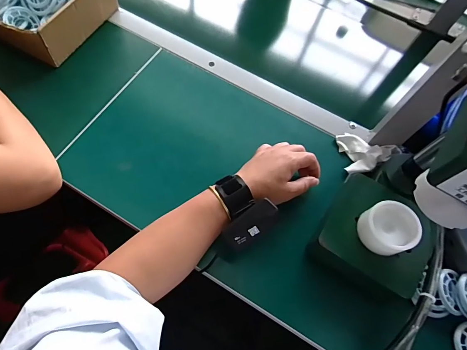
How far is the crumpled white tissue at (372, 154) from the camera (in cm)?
46.6
